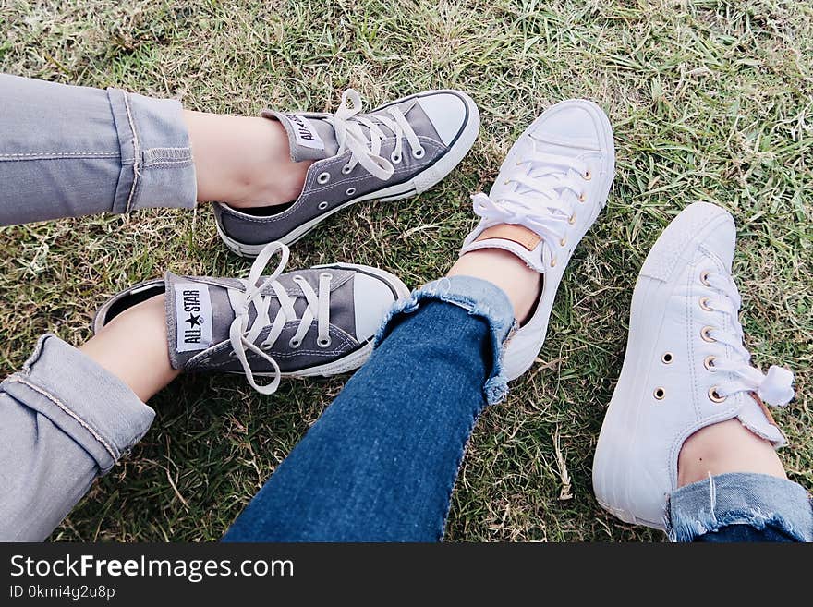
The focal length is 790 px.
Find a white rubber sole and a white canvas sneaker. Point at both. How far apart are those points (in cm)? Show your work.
White rubber sole: pixel (643, 358), depth ≈ 63.9 cm
White canvas sneaker: pixel (679, 369), depth ≈ 63.0 cm
Offset in the image plane ≈ 2.7 cm
Depth offset = 63.9 − 63.0 = 0.9 cm
Total distance = √(offset in the image plane² + depth offset²) = √(2.7² + 0.9²) = 2.8 cm
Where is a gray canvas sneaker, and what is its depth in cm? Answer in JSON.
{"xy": [268, 318], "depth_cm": 63.3}
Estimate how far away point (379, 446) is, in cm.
45.2
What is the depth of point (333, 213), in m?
0.687
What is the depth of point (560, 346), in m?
0.666
